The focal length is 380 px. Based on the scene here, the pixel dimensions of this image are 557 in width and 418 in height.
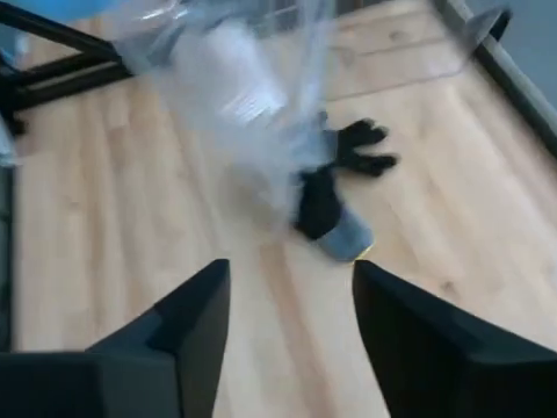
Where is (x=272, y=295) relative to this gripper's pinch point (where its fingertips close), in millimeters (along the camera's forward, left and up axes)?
(346, 13, -86)

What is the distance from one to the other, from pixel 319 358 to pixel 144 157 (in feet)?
1.227

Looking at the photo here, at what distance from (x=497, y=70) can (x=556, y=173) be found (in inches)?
6.88

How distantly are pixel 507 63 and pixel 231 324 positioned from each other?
540 mm

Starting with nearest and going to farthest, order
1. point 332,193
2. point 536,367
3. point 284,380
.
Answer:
point 536,367
point 284,380
point 332,193

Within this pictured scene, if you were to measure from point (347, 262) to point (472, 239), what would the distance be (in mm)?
158

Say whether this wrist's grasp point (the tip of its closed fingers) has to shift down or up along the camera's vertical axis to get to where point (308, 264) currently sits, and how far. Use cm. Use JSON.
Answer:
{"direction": "down", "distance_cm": 5.0}

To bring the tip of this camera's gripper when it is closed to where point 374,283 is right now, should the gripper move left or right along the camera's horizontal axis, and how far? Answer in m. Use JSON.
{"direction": "right", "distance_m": 0.019}

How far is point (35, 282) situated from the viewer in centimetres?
47.9

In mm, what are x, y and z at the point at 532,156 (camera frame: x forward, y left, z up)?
(516, -338, 71)

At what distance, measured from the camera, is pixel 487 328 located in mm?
68

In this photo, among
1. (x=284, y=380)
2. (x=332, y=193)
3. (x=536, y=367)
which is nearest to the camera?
(x=536, y=367)

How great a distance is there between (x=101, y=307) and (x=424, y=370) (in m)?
0.473

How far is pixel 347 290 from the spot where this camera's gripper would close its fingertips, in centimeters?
36.2

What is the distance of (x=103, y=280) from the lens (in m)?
0.476

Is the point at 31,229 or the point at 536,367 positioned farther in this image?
the point at 31,229

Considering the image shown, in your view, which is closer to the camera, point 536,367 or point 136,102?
point 536,367

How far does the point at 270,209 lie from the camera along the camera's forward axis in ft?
1.653

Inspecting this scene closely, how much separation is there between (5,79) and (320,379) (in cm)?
64.5

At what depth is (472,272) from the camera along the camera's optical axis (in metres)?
0.455

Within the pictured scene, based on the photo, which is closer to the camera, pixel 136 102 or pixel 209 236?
pixel 209 236

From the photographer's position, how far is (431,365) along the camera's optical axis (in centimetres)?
6.9

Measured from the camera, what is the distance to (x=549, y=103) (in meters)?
0.564

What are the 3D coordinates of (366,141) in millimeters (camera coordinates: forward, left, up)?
(527, -120, 94)

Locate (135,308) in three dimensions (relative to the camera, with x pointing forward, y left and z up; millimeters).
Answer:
(458, 180, -124)

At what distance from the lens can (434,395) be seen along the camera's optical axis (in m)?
0.069

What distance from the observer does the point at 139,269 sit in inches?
18.87
